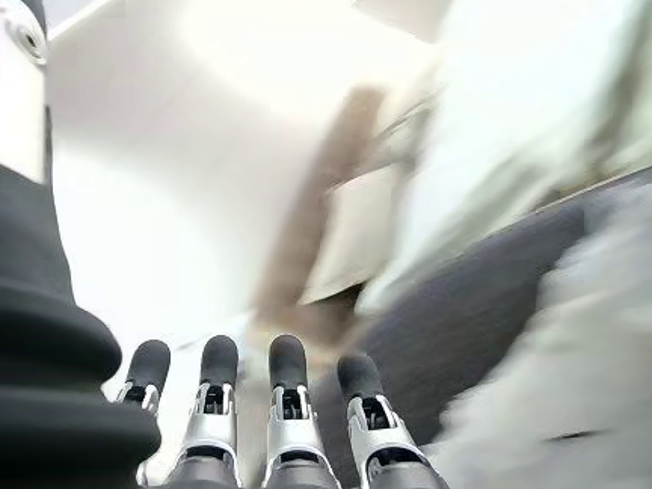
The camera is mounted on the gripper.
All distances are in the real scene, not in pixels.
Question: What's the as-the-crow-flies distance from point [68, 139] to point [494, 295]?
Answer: It's about 206.4 centimeters.

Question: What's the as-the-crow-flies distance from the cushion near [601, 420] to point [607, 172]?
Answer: It's about 96.1 centimeters.

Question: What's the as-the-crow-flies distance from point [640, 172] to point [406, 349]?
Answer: It's about 21.9 centimeters.

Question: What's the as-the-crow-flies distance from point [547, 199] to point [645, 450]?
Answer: It's about 116.4 centimeters.

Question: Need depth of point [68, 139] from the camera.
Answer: Somewhere near 195.6 centimeters.

